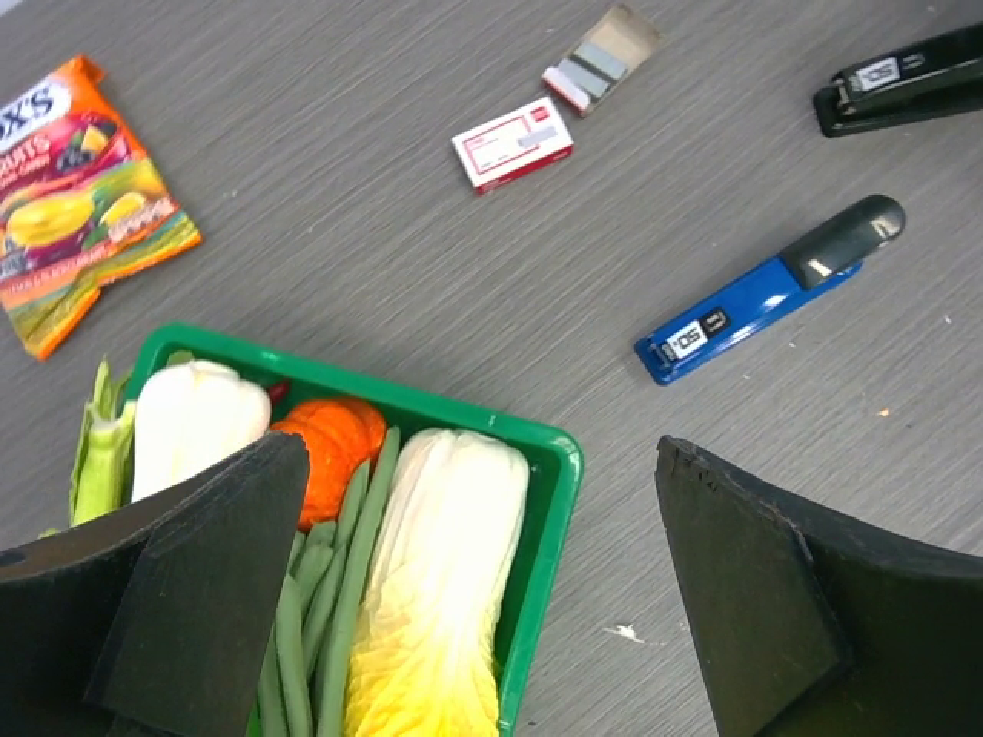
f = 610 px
Which is farther away in this picture, the red-and-white box at [527, 138] or the green tray at [555, 453]? -> the red-and-white box
The red-and-white box at [527, 138] — real length? -> 6.9 centimeters
Please estimate how far the green tray at [555, 453] lies from the red-and-white box at [527, 138]. -> 20.6 centimeters
Judging by the image, how wide do you think the red-and-white box at [527, 138] is? -> 4.1 centimeters
